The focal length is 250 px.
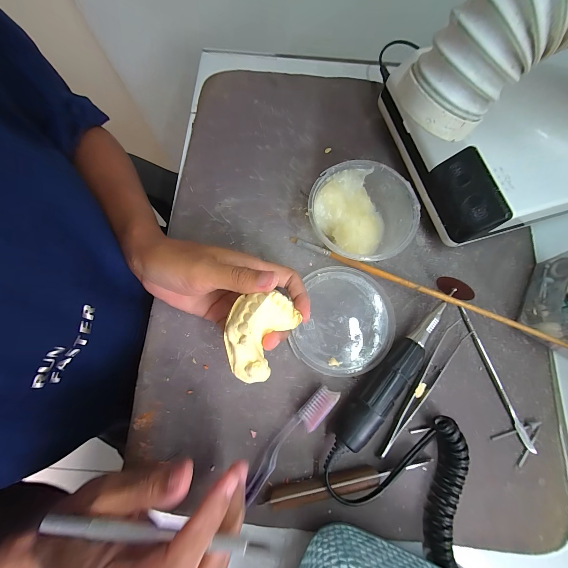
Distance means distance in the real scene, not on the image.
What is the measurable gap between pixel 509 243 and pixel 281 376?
0.930ft

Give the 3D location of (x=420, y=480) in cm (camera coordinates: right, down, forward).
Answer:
(12.0, 17.2, 21.6)

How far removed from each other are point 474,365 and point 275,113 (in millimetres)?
352

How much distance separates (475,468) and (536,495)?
5.1 cm

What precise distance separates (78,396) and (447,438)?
312 mm

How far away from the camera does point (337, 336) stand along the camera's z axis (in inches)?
9.44

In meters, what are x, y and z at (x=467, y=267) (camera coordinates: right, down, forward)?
(0.195, -0.017, 0.261)

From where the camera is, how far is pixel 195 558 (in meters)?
0.123

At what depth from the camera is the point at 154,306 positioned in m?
0.247

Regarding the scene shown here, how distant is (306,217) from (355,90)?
186 mm

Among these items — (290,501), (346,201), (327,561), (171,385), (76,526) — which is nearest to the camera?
(76,526)

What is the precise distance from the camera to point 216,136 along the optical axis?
29.6 cm

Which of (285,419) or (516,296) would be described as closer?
(285,419)

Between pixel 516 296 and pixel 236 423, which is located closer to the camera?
pixel 236 423

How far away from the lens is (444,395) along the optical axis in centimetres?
23.1

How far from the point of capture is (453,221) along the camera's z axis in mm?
230

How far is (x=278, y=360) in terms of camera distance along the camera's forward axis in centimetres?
23.7

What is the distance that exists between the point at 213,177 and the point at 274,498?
12.46 inches

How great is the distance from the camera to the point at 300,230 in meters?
0.266

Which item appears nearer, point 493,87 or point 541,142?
point 493,87

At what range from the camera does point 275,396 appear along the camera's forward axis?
9.04 inches

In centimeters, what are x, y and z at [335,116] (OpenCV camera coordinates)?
(6.3, -20.6, 30.3)

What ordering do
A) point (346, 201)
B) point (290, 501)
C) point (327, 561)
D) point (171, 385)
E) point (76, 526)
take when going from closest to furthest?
1. point (76, 526)
2. point (327, 561)
3. point (290, 501)
4. point (171, 385)
5. point (346, 201)
